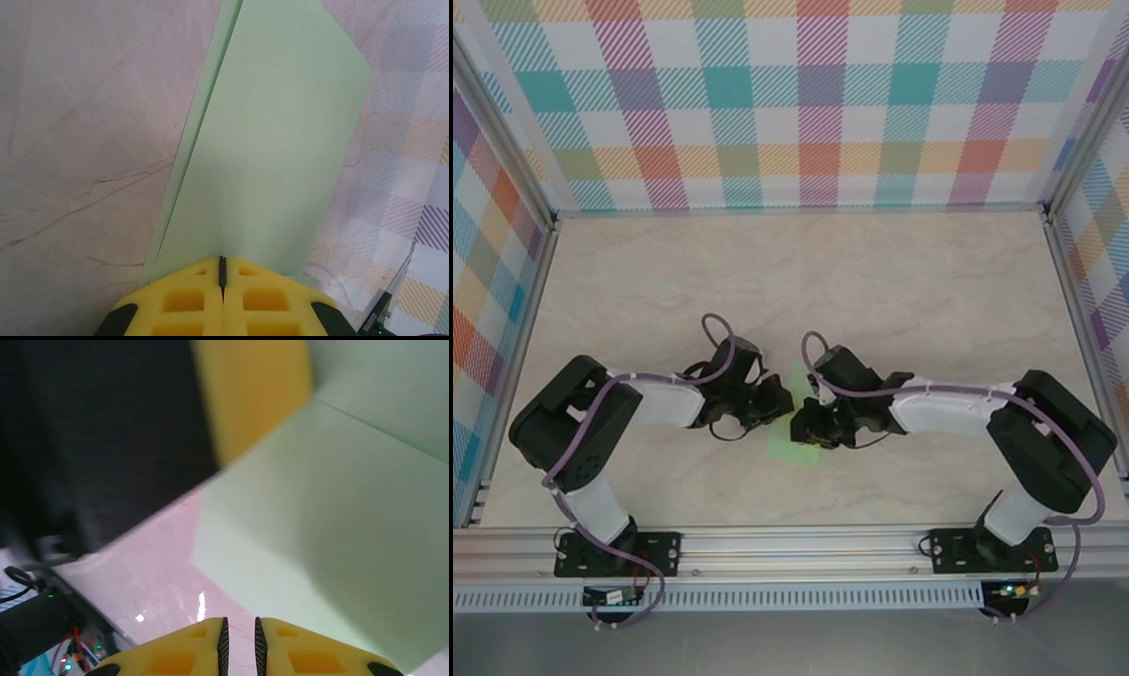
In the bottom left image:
how far till the fingertips are even with the paper at (360, 528)
Measure in inches.
Answer:
0.5 inches
I need to center on the paper at (360, 528). Shift left or right?
Answer:
Right
